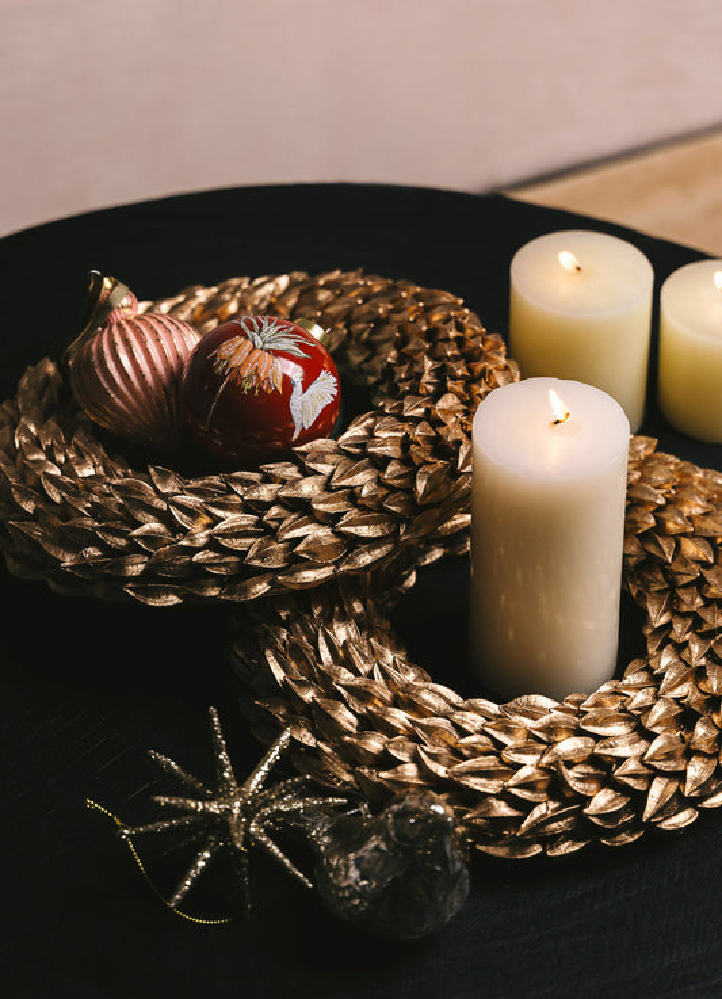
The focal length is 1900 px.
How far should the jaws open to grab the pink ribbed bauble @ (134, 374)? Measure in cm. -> 7.6 cm.
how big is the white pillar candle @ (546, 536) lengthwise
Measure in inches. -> 6.0 in.
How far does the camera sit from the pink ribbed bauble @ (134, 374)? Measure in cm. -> 100.0 cm.
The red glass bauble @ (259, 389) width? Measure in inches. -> 3.2 in.
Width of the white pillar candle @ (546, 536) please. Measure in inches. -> 2.8 in.
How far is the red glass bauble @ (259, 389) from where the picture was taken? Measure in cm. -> 95.9 cm.
